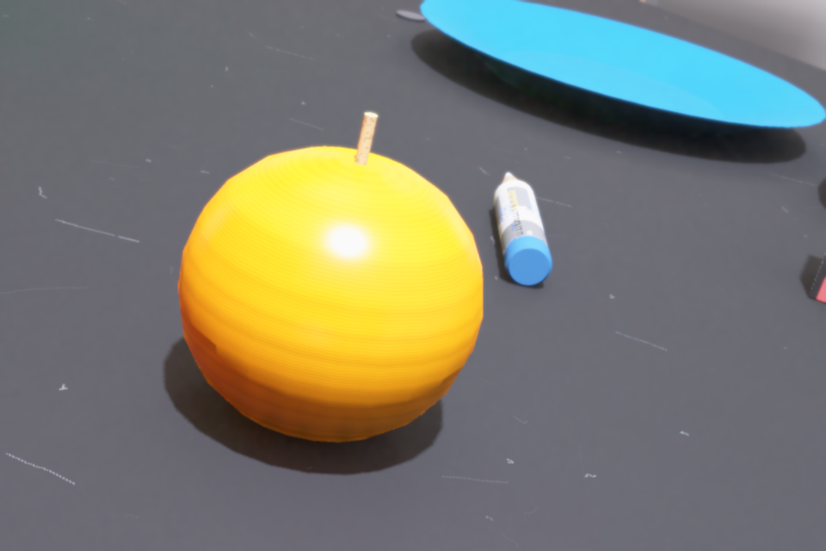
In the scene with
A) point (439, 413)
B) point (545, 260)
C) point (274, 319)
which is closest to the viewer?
point (274, 319)

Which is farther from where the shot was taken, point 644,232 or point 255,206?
point 644,232

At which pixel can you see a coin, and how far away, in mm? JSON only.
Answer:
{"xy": [410, 16], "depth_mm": 675}

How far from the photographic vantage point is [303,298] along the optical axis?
0.657 ft

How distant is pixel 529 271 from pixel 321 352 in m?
0.141

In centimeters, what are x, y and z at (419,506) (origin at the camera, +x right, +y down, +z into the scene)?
(0.1, 4.6, 22.0)

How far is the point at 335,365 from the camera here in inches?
8.00

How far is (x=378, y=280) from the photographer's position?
0.664 ft

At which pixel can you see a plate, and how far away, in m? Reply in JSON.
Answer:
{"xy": [620, 71], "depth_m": 0.659}

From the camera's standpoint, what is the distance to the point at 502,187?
0.380 m

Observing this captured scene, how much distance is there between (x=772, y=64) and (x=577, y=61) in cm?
25.9

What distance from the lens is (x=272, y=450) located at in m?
0.226

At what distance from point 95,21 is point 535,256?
0.901 ft

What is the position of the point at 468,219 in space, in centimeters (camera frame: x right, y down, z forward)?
(1.9, -1.9, 37.7)

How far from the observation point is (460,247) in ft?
0.714

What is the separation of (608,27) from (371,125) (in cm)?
51.5

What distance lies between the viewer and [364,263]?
202 millimetres

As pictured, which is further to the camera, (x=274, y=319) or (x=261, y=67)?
(x=261, y=67)

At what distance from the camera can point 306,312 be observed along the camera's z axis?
0.201m
